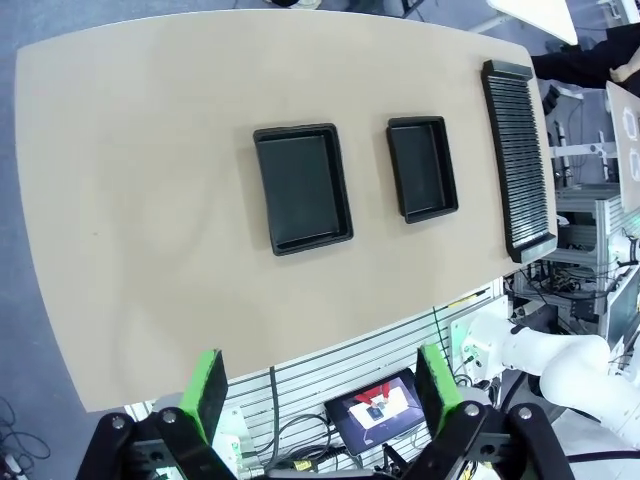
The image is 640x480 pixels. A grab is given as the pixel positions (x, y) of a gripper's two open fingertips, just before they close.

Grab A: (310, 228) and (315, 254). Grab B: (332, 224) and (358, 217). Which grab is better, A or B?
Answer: A

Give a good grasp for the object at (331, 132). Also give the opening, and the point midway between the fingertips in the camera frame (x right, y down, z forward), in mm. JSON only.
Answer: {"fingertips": [[321, 175], [346, 170]], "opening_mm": 47, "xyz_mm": [23, -118, 587]}

